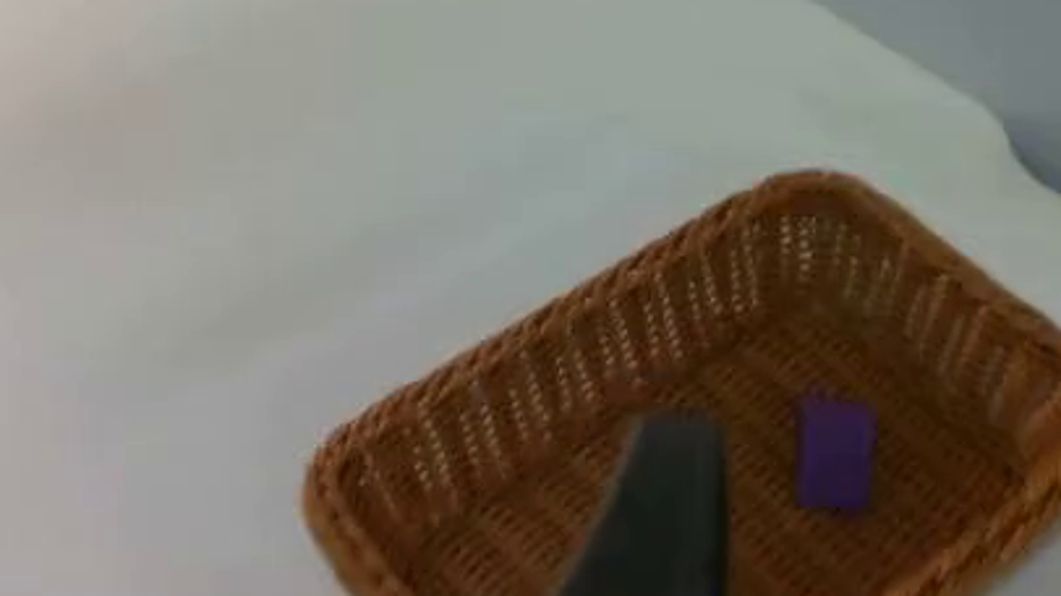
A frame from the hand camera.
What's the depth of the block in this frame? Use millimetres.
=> 656 mm.
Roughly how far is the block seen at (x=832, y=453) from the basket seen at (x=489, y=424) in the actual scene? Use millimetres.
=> 141 mm.
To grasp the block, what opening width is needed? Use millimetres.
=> 31 mm.
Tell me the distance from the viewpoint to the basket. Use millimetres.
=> 645 mm.
